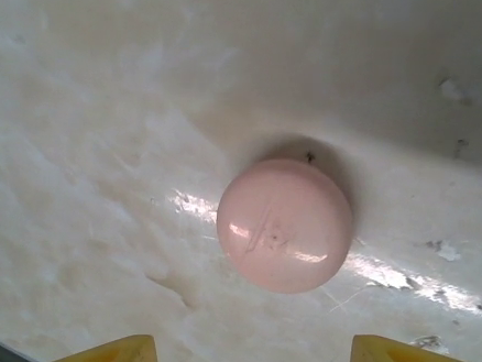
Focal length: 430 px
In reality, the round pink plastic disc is 47 millimeters wide.
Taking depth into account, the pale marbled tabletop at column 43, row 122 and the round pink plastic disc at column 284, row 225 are 126 millimeters apart.
